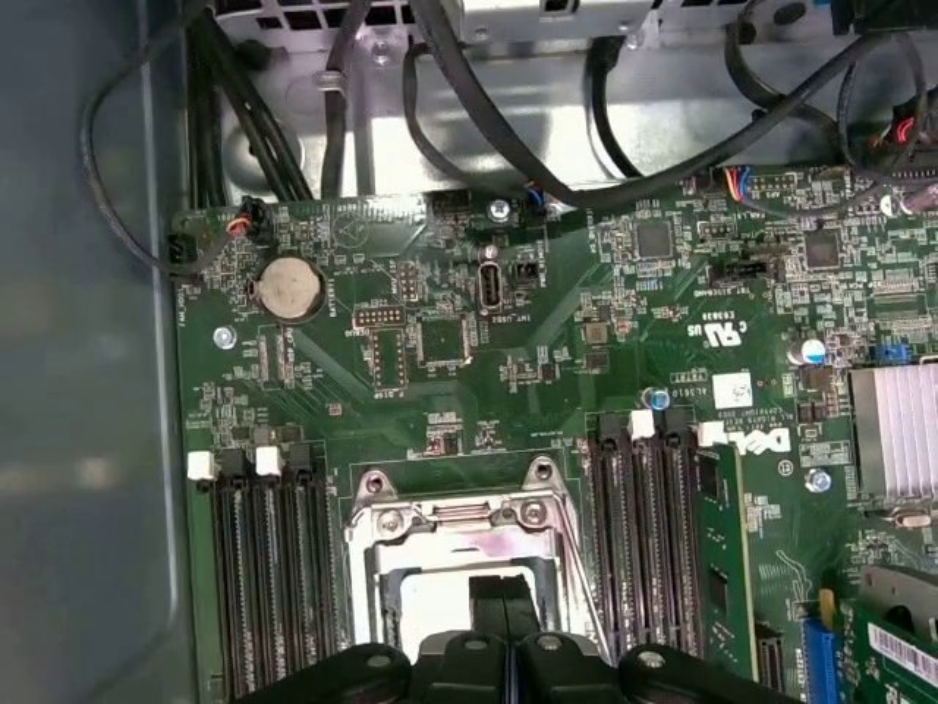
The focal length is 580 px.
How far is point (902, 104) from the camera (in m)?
0.193
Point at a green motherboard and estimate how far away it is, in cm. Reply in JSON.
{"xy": [660, 351], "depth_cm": 19.6}
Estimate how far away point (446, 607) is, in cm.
18.3
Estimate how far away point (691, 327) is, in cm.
19.6
